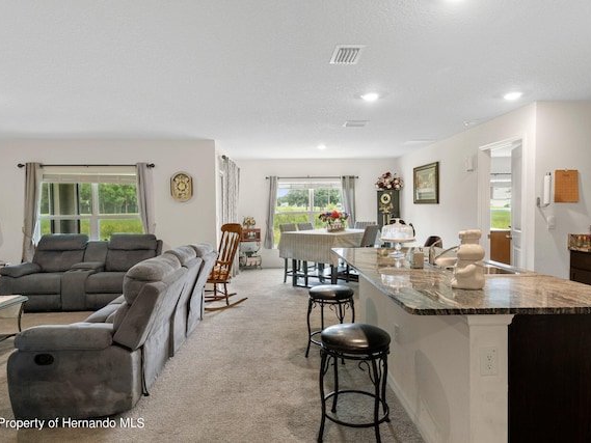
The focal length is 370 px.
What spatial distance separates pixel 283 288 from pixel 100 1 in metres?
4.70

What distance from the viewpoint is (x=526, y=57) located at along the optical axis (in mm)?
2705

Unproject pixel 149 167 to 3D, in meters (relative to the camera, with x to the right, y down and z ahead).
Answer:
(-2.28, -0.84, 5.72)

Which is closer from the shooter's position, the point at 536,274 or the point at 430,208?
the point at 536,274

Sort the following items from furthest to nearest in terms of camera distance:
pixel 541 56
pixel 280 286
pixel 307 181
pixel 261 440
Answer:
1. pixel 307 181
2. pixel 280 286
3. pixel 541 56
4. pixel 261 440

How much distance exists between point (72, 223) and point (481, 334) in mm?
6246

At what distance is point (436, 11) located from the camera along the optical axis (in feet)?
6.64

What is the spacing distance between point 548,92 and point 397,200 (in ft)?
14.0

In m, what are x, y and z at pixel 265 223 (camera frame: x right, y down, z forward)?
(-0.67, 0.05, 8.14)

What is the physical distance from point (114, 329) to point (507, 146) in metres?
4.53

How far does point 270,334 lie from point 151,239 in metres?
2.58

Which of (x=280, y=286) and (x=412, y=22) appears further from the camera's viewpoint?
(x=280, y=286)

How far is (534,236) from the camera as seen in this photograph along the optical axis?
391cm

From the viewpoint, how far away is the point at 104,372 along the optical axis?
2248 millimetres

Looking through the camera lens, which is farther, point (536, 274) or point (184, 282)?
point (184, 282)

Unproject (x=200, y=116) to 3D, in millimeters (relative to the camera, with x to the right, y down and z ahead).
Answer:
(-1100, -1218, 4278)

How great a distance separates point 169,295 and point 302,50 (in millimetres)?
1943

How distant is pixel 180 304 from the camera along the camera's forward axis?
330cm

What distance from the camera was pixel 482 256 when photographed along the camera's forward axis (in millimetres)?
1654

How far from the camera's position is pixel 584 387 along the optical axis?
162cm

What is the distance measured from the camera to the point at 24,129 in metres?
4.83

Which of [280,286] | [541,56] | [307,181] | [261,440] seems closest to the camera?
[261,440]

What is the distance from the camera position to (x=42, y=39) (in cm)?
230
